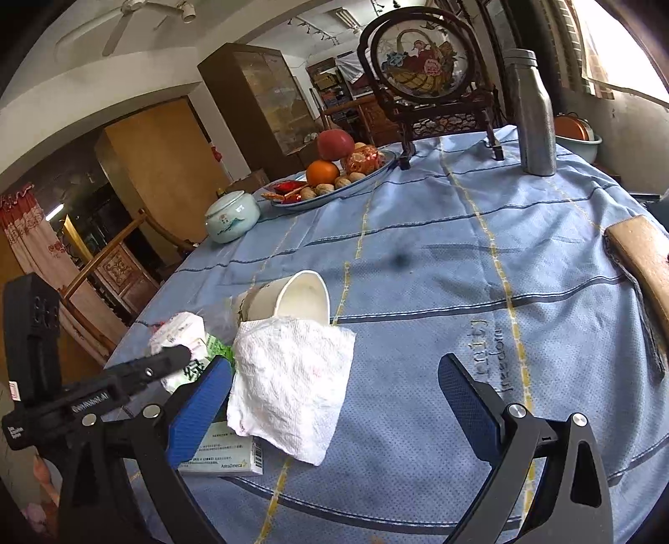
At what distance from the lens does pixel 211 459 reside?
0.15m

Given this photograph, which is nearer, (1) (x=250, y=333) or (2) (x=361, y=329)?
(1) (x=250, y=333)

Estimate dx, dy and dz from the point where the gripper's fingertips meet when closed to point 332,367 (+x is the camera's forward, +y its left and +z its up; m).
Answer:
(0.043, 0.004, -0.020)

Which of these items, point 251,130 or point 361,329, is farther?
point 251,130

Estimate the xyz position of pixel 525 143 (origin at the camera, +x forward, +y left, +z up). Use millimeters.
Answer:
(287, -310, 233)

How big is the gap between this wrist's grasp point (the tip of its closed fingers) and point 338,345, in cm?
5.3

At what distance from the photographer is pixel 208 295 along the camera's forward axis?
38.6 cm

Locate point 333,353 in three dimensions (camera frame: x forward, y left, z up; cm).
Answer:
(17.7, 0.2, -4.8)

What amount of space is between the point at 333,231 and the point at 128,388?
0.33 meters

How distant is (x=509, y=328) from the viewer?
0.526ft

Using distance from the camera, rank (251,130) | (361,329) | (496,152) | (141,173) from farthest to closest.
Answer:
1. (251,130)
2. (141,173)
3. (496,152)
4. (361,329)

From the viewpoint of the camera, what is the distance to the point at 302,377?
16.0cm

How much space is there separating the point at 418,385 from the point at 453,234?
0.18 m

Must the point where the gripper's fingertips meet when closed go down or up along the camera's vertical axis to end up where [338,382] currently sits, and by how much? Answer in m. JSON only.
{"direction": "down", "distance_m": 0.031}

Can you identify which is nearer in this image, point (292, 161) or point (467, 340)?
point (467, 340)

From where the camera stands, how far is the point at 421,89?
0.40m

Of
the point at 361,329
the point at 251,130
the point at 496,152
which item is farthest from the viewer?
the point at 251,130

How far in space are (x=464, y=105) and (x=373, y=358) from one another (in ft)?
1.70

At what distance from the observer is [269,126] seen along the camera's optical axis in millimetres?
2025

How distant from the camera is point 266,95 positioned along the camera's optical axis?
2.00 meters

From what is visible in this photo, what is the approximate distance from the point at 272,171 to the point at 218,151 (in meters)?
0.68

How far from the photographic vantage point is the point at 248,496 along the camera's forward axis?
13.0cm

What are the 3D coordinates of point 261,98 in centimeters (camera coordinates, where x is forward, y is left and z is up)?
(193.0, 72.3, 180.2)

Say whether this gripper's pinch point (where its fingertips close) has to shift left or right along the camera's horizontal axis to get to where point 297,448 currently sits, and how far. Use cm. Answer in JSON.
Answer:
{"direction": "left", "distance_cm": 2.5}

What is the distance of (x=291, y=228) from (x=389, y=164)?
0.24 meters

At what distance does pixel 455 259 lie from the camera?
0.782 ft

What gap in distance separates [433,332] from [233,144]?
8.909 feet
